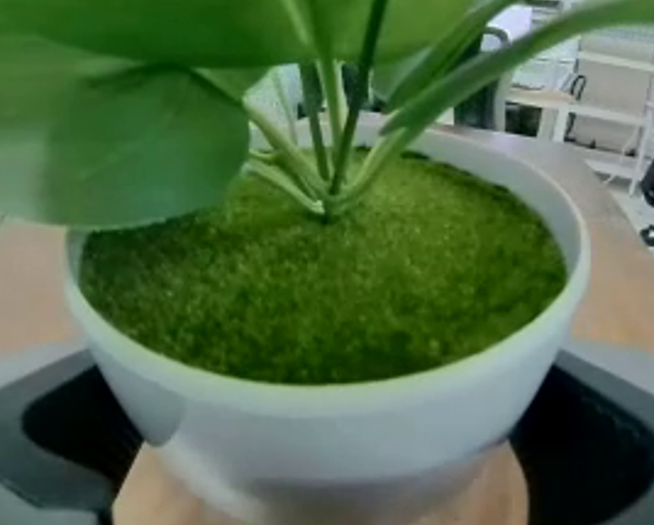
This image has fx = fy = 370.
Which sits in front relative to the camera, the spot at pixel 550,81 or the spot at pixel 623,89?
The spot at pixel 550,81.
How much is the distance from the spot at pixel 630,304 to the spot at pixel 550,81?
205.5 cm.
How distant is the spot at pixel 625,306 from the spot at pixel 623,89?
449.7 cm.
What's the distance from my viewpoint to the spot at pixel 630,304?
25.3 cm.
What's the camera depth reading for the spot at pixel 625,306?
25.1 cm.
